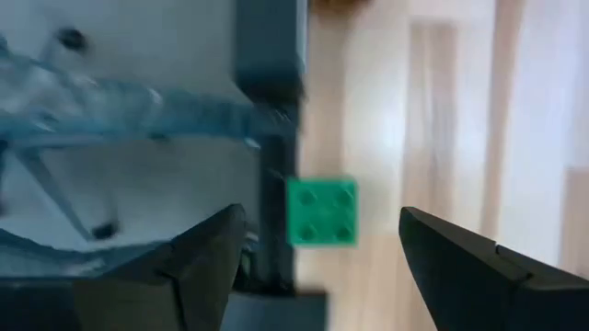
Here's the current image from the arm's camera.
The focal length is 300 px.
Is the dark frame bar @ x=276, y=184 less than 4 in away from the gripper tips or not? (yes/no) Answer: Yes
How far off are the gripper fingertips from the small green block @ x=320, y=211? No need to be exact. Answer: About 1 in
